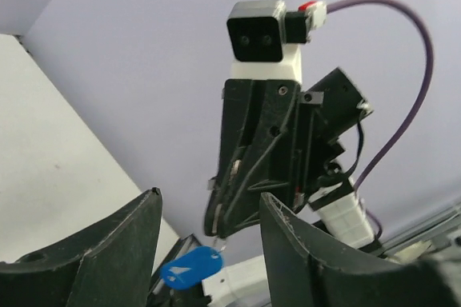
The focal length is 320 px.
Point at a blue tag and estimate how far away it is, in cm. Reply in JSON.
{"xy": [181, 273], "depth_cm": 19.3}
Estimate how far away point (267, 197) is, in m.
0.13
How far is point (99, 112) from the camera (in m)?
0.89
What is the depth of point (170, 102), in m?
0.83
